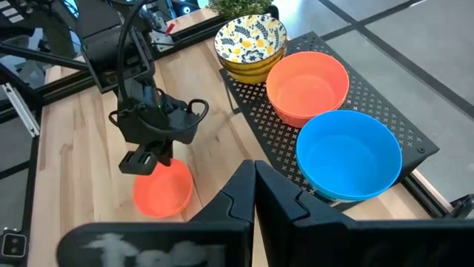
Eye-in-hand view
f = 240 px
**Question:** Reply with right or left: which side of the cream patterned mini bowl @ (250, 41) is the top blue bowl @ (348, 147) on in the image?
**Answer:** right

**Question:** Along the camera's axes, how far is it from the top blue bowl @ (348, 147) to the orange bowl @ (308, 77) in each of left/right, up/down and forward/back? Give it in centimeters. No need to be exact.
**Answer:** left: 3 / up: 11 / forward: 7

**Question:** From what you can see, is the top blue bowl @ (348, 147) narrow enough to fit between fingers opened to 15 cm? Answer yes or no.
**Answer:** Yes.

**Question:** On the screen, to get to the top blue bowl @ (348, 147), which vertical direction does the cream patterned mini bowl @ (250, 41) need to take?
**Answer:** down

